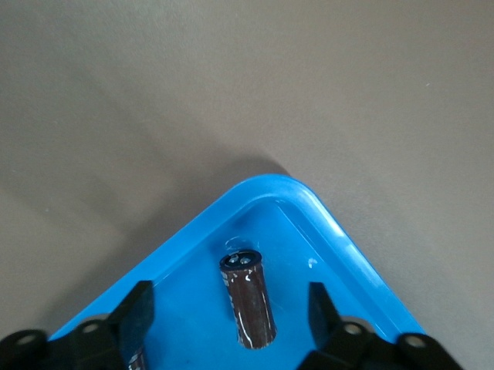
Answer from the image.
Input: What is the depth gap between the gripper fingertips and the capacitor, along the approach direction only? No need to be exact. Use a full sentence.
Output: The forward offset of the capacitor from the gripper's fingertips along the tool axis is 27 mm.
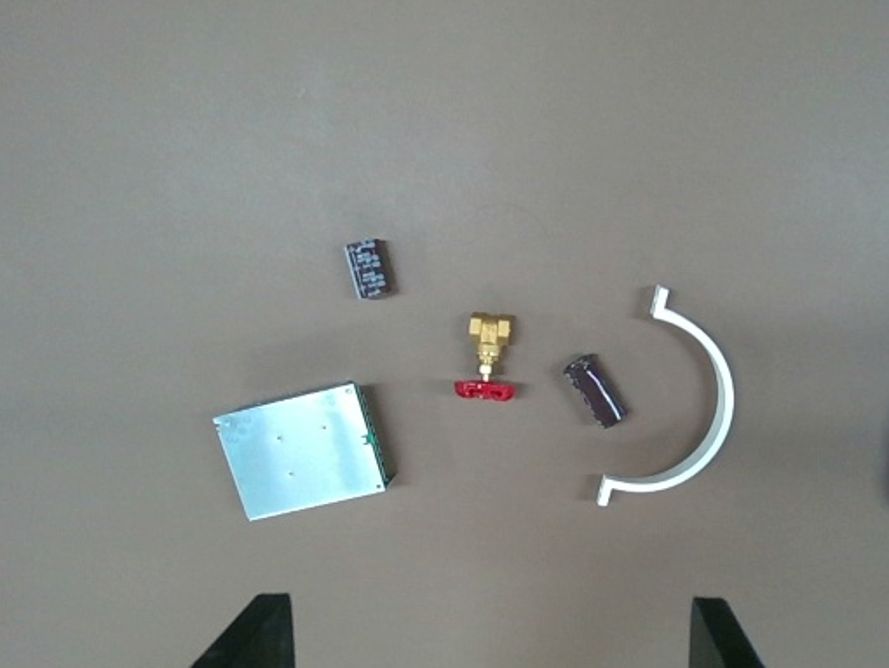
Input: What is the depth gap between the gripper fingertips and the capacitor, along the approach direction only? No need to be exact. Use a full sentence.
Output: The forward offset of the capacitor from the gripper's fingertips along the tool axis is 418 mm.
